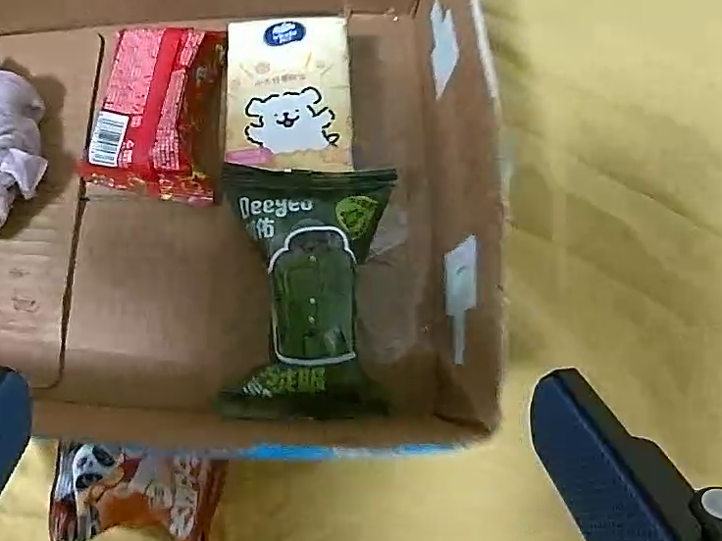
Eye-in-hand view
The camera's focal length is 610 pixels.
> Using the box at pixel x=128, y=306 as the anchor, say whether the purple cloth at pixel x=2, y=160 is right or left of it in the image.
left
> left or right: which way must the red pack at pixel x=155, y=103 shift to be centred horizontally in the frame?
right
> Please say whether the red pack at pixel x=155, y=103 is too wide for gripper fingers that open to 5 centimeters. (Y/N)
Y
